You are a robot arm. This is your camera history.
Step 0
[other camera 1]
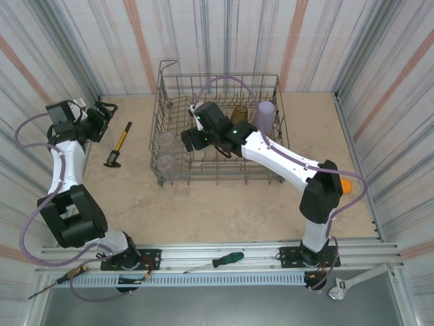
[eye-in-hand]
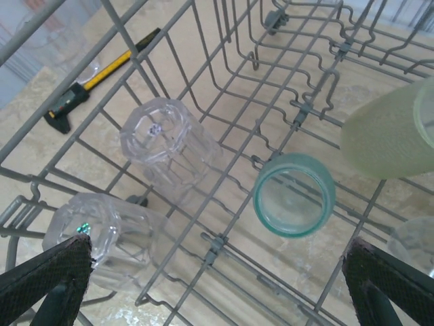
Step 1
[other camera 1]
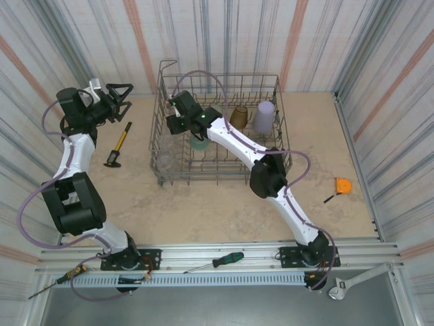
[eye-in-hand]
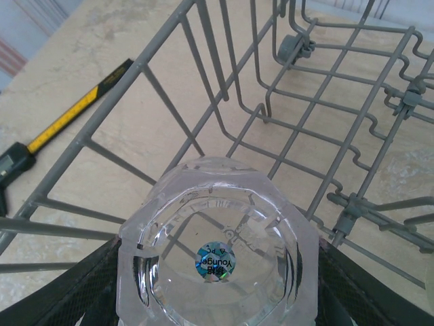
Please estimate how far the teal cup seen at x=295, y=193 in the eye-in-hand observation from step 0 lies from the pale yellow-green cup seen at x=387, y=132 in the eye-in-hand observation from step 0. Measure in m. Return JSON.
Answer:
{"value_m": 0.125}
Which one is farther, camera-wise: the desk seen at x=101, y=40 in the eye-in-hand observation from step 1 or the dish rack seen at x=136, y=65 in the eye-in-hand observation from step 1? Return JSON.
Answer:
{"value": "desk"}
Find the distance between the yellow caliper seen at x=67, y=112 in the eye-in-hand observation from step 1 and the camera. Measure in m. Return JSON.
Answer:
{"value_m": 0.315}
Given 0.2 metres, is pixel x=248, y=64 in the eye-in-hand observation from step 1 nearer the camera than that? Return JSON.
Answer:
{"value": false}
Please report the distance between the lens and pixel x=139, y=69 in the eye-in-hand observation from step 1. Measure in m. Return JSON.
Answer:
{"value_m": 0.113}
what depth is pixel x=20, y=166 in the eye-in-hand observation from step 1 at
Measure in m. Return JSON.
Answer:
{"value_m": 0.295}
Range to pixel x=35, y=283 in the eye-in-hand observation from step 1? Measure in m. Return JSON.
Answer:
{"value_m": 0.254}
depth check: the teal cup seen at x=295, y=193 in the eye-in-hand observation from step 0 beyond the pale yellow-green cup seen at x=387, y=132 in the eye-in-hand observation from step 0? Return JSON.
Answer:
{"value": true}
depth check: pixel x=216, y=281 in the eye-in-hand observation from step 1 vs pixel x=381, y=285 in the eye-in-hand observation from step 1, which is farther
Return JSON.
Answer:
{"value": "pixel x=216, y=281 in the eye-in-hand observation from step 1"}
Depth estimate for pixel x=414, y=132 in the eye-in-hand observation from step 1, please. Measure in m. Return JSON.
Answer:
{"value_m": 0.241}
